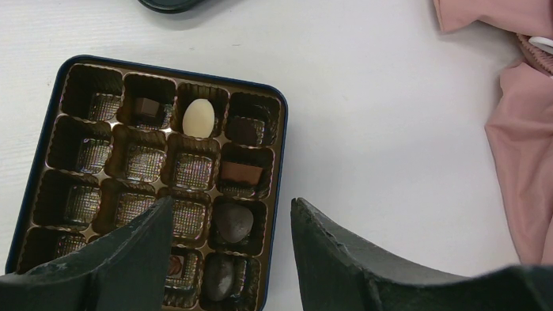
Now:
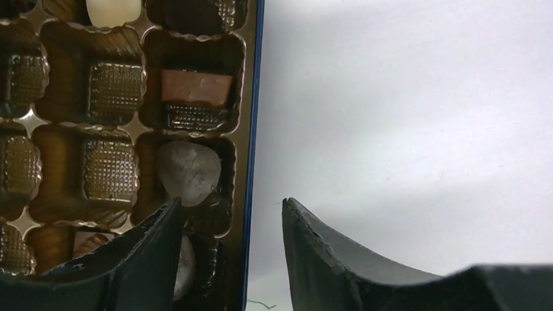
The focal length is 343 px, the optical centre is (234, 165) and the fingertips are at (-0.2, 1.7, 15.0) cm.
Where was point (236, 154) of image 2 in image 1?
[267, 210]
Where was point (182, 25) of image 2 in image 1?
[236, 138]
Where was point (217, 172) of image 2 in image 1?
[251, 223]
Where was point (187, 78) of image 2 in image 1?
[237, 167]
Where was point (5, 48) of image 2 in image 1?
[129, 141]
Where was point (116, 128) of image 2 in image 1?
[203, 192]
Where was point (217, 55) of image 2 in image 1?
[254, 156]
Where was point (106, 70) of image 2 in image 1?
[186, 158]
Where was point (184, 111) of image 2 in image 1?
[231, 186]
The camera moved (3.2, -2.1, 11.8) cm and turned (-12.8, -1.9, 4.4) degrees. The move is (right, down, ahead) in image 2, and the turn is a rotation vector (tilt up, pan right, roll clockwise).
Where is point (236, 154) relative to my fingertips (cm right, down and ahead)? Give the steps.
Match in image 1: (267, 210)
Lens distortion: small
Corrected for the turn = (267, 210) rotated by (12.8, 1.9, -4.4) degrees = (279, 130)
Parallax in x = 279 − 236 = 43 px
Pixels from centre = 279 − 234 = 45 px
Depth = (focal length × move right − pixels from centre × move ahead) ÷ parallax = (343 × 3.2 − 45 × 11.8) ÷ 43 = (1097.6 − 531) ÷ 43 = 566.6 ÷ 43 = 13.2 cm
Right of the camera = (x − centre x) × depth ÷ focal length = (236 − 234) × 13.2 ÷ 343 = 0.1 cm
Down from the camera = (y − centre y) × depth ÷ focal length = (154 − 165) × 13.2 ÷ 343 = -0.4 cm
Offset = (right, down, depth) − fingertips = (0.1, -0.4, 13.2) − (-0.2, 1.7, 15.0) = (0.3, -2.1, -1.8) cm
Between the fingers? no
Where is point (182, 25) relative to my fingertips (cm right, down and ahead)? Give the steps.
Match in image 1: (236, 138)
Lens distortion: small
Corrected for the turn = (236, 138) rotated by (12.8, 1.9, -4.4) degrees = (243, 58)
Parallax in x = 243 − 182 = 61 px
Pixels from centre = 243 − 234 = 9 px
Depth = (focal length × move right − pixels from centre × move ahead) ÷ parallax = (343 × 3.2 − 9 × 11.8) ÷ 61 = (1097.6 − 106.2) ÷ 61 = 991.4 ÷ 61 = 16.3 cm
Right of the camera = (x − centre x) × depth ÷ focal length = (182 − 234) × 16.3 ÷ 343 = -2.5 cm
Down from the camera = (y − centre y) × depth ÷ focal length = (25 − 165) × 16.3 ÷ 343 = -6.7 cm
Offset = (right, down, depth) − fingertips = (-2.5, -6.7, 16.3) − (-0.2, 1.7, 15.0) = (-2.3, -8.4, 1.3) cm
Between the fingers? no
